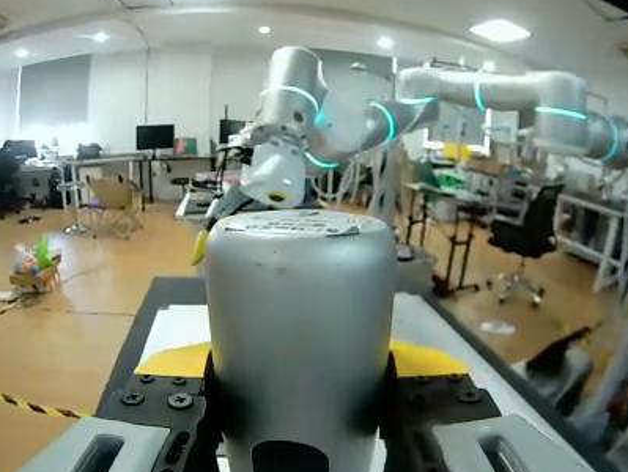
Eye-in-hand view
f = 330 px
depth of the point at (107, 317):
185.3 cm
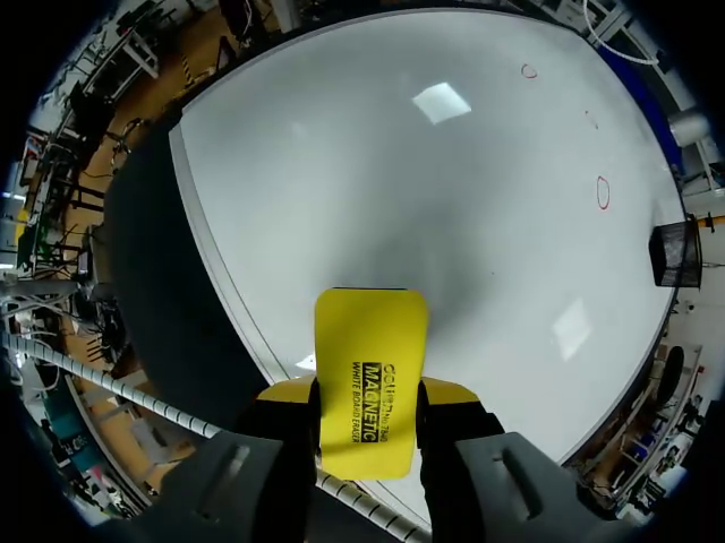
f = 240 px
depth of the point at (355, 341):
9.0 cm
